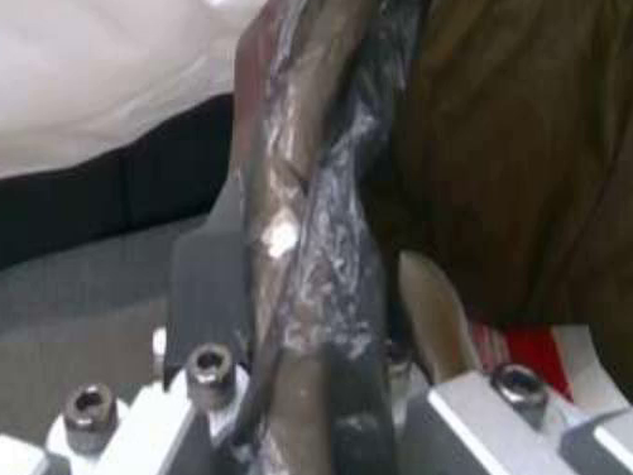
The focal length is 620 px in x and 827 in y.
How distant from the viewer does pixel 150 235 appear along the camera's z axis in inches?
15.58

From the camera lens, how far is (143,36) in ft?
0.809

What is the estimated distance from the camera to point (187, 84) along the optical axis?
29.0 centimetres

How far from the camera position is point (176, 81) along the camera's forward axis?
0.925 ft

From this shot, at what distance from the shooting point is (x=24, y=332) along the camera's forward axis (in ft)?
1.249

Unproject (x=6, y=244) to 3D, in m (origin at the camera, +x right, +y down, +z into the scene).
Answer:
(-0.192, 0.004, 0.358)

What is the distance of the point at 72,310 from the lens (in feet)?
1.267

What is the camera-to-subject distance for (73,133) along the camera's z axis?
0.910 ft

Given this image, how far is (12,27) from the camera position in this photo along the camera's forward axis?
8.48 inches

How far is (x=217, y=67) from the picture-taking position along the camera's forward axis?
292 mm

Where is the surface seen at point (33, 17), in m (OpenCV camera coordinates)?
(-0.107, -0.063, 0.217)
